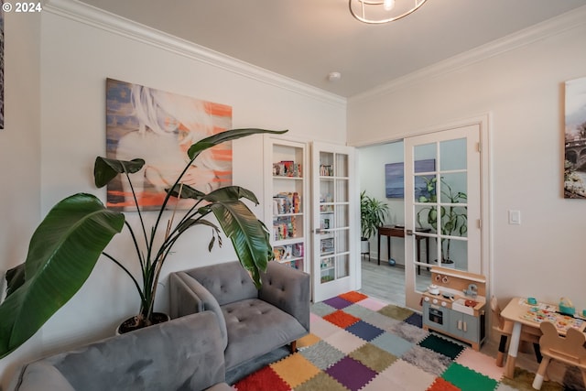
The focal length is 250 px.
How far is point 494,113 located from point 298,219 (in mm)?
2294

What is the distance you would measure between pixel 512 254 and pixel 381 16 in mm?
2315

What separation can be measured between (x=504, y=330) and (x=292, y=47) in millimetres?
2936

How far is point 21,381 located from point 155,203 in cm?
134

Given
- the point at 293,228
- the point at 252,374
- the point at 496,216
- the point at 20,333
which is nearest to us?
the point at 20,333

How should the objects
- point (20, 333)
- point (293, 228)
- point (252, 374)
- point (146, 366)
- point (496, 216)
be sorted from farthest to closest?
point (293, 228) → point (496, 216) → point (252, 374) → point (146, 366) → point (20, 333)

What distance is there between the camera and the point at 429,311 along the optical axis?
237cm

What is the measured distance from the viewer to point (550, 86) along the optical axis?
2016 millimetres

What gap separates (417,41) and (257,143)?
180 centimetres

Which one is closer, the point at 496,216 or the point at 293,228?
the point at 496,216

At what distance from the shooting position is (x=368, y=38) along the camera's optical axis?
2.19 m

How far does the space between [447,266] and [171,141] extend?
3034 millimetres

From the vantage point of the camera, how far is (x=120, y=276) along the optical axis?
1.97m

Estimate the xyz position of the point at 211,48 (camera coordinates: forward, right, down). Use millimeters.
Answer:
(2350, -779, -1401)

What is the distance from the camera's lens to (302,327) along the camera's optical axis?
207 cm

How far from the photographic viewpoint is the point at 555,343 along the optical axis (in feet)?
5.28

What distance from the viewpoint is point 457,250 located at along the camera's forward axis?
2598mm

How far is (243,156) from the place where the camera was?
265 centimetres

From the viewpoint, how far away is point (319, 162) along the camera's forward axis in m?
3.18

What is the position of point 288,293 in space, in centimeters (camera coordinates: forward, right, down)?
(213, -4, 84)

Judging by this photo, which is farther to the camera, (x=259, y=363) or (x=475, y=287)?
(x=475, y=287)

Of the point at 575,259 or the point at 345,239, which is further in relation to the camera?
the point at 345,239

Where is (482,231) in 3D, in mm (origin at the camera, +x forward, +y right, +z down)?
(2354, 1809, 340)
